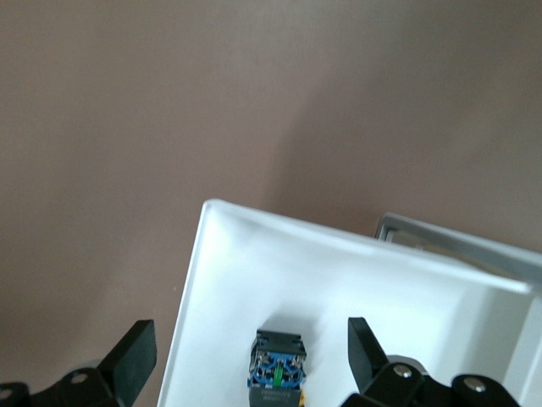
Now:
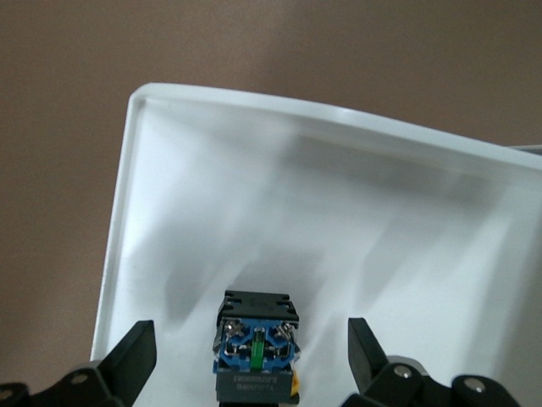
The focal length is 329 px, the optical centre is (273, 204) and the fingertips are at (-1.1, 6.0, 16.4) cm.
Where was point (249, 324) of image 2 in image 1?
[274, 356]
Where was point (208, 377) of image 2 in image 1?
[243, 390]
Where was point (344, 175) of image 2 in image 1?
[341, 260]
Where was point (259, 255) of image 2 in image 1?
[281, 308]
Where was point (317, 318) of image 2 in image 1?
[319, 353]
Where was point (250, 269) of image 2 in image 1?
[274, 317]
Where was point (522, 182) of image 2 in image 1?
[467, 272]
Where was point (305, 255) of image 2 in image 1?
[313, 310]
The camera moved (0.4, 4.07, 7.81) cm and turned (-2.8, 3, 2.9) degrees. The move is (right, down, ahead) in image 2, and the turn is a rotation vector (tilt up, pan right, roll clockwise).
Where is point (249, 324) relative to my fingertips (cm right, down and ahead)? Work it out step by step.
Match in image 1: (274, 356)
Lens distortion: small, but the point shifts too little to triangulate reliably
Estimated depth ≈ 13.9 cm
Right of the camera = (x − centre x) × depth ÷ focal length = (249 − 273) × 13.9 ÷ 329 = -1.0 cm
Down from the camera = (y − centre y) × depth ÷ focal length = (324 − 204) × 13.9 ÷ 329 = 5.1 cm
Offset = (right, down, depth) − fingertips = (-1.0, 5.1, 13.9) − (-1.1, 6.0, 16.4) = (0.1, -0.9, -2.5) cm
If I closed now, would that point be between the fingertips? maybe
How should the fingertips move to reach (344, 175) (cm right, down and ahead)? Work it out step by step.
Match in image 1: (341, 260)
Lens distortion: small
Corrected for the turn = (341, 260) rotated by (2.8, -3, -2.9) degrees = (325, 240)
Parallax in y = 240 − 175 = 65 px
Pixels from centre = 240 − 204 = 36 px
Depth = (focal length × move down − pixels from centre × move ahead) ÷ parallax = (329 × 4.07 − 36 × 7.81) ÷ 65 = (1339.03 − 281.16) ÷ 65 = 1057.87 ÷ 65 = 16.3 cm
Right of the camera = (x − centre x) × depth ÷ focal length = (344 − 273) × 16.3 ÷ 329 = 3.5 cm
Down from the camera = (y − centre y) × depth ÷ focal length = (175 − 204) × 16.3 ÷ 329 = -1.4 cm
Offset = (right, down, depth) − fingertips = (3.5, -1.4, 16.3) − (-1.1, 6.0, 16.4) = (4.6, -7.4, -0.1) cm
If I closed now, would that point be between the fingertips? no
